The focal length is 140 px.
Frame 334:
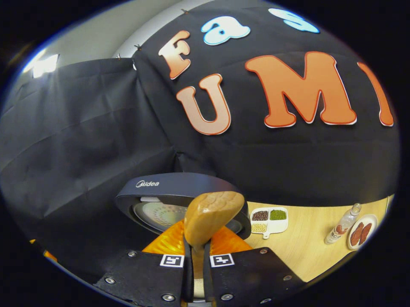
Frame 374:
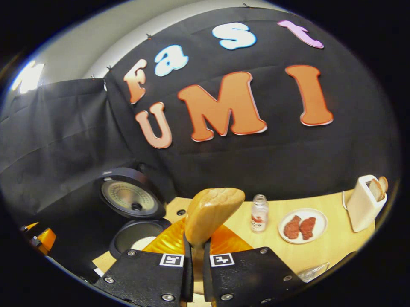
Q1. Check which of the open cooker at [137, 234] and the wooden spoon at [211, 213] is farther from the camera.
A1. the open cooker

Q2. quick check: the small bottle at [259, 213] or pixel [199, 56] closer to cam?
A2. the small bottle at [259, 213]

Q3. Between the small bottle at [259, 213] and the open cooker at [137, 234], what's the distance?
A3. 18.3 inches

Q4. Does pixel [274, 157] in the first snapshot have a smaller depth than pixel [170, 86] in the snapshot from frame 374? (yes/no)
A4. yes

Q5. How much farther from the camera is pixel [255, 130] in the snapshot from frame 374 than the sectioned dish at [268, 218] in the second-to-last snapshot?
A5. 4.0 inches

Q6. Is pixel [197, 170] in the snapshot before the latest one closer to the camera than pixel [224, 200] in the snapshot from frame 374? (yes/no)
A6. no

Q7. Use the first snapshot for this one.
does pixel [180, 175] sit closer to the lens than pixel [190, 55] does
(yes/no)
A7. yes

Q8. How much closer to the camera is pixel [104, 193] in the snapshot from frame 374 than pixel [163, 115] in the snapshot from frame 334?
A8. 20.1 inches

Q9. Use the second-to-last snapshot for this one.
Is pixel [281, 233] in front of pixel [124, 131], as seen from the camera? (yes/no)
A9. yes

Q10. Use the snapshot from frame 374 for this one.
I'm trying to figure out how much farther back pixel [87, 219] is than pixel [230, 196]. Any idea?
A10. 17.9 inches

